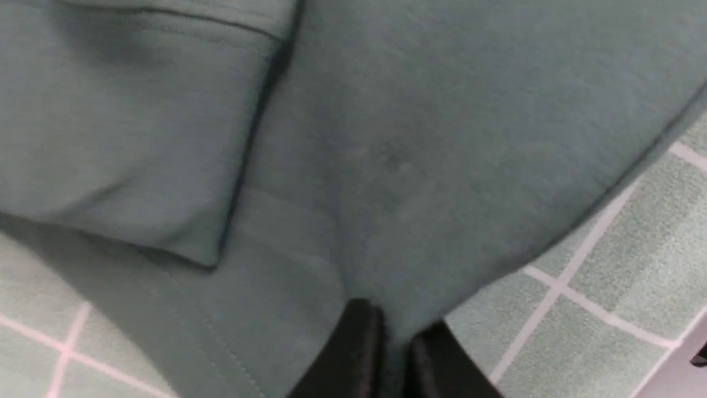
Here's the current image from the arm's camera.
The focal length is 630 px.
i need the depth for the surface at x=56, y=164
Answer in millimeters. No need to be exact. 170
i need the depth for the surface at x=276, y=302
Answer in millimeters. No need to be exact. 177
i need the depth for the surface at x=129, y=155
Answer in millimeters. No need to be exact. 166
i need the depth for the surface at x=260, y=254
Answer in millimeters. No need to be exact. 176
i need the depth for the surface at x=135, y=67
Answer in millimeters. No need to be exact. 161
